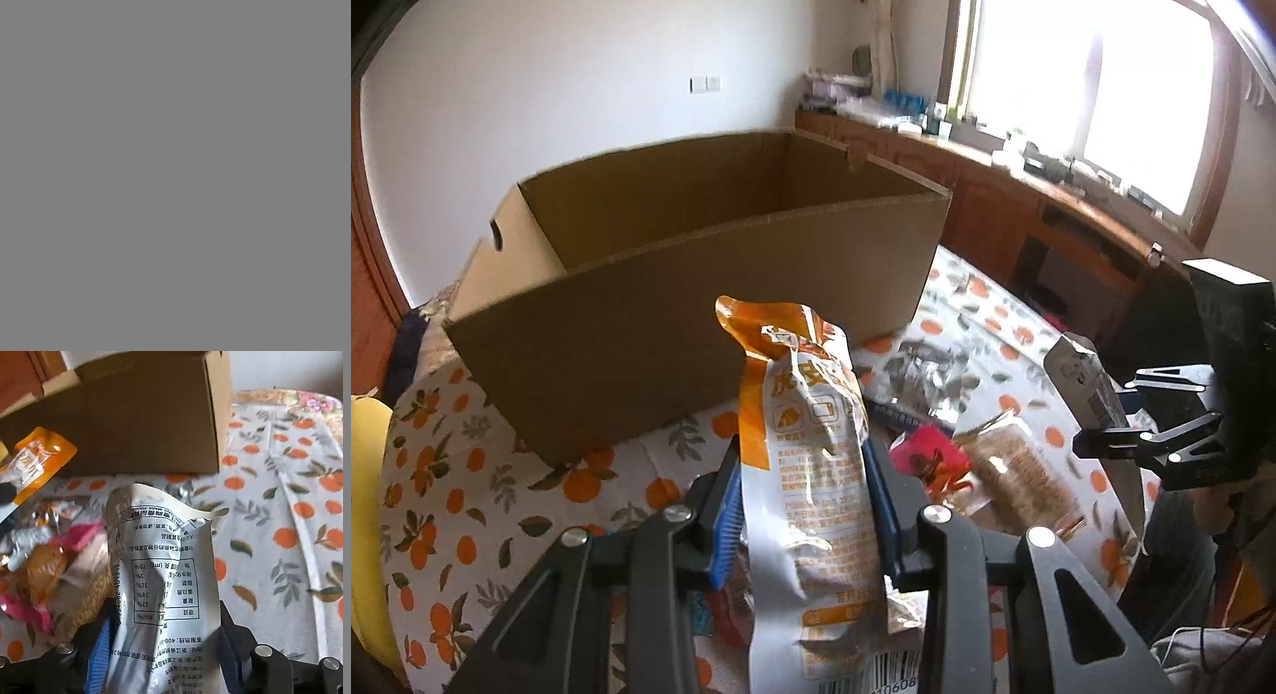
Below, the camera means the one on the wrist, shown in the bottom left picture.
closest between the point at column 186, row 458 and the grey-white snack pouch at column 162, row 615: the grey-white snack pouch at column 162, row 615
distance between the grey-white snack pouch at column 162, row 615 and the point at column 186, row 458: 176 mm
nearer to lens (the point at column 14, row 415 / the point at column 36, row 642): the point at column 36, row 642
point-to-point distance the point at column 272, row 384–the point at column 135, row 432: 1922 mm
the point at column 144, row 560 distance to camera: 106 mm
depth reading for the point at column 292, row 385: 1525 mm
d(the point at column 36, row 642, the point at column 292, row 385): 2154 mm
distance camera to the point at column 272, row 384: 1578 mm
